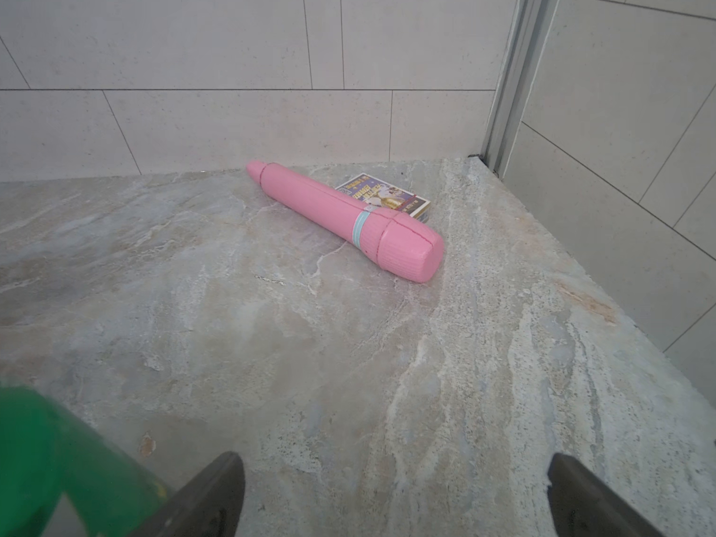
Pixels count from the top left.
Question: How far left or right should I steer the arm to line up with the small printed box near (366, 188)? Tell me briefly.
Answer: From here, 3.2 cm to the left.

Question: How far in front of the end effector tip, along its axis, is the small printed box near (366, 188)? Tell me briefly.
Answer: About 27.5 cm along the axis.

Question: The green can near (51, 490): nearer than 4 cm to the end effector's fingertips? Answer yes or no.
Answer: No.

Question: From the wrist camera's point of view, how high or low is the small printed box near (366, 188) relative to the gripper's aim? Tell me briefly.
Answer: Shift 2.6 cm up to line up.

